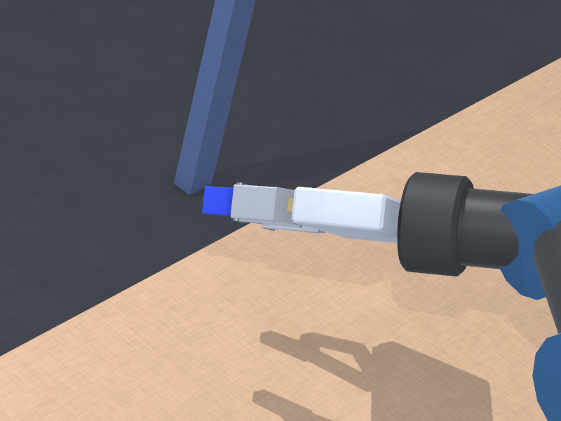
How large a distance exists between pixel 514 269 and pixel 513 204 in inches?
1.81

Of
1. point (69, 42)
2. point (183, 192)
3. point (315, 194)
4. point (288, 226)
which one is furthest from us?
point (69, 42)

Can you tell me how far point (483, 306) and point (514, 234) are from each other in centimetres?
21.6

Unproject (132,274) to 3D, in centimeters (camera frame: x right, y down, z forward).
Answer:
(-19.5, 8.3, 317.2)

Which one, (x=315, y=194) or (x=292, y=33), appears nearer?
(x=315, y=194)

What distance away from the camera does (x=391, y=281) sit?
1.823 metres

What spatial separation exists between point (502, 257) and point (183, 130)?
185.5 centimetres

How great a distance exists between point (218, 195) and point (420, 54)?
6.906 ft

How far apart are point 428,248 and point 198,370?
19.4 centimetres

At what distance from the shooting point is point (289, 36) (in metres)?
3.701

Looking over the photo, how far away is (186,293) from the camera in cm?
176.1

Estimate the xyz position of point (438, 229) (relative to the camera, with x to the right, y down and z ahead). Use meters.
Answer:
(0.106, 0.013, 1.619)

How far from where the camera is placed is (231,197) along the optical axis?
5.426 ft

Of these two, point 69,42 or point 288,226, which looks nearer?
point 288,226

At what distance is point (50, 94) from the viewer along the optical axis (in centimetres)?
345.1

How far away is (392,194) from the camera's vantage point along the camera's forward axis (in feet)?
6.271

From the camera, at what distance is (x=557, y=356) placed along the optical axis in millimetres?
1395

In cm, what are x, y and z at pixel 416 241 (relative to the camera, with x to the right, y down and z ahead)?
(9.1, 2.1, 162.5)

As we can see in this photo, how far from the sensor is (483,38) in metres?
3.811

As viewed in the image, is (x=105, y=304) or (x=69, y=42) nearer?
(x=105, y=304)

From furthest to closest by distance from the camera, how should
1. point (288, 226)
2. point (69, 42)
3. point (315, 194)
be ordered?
point (69, 42) → point (288, 226) → point (315, 194)

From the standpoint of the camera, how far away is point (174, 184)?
3344 mm

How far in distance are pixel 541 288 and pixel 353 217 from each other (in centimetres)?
13.5
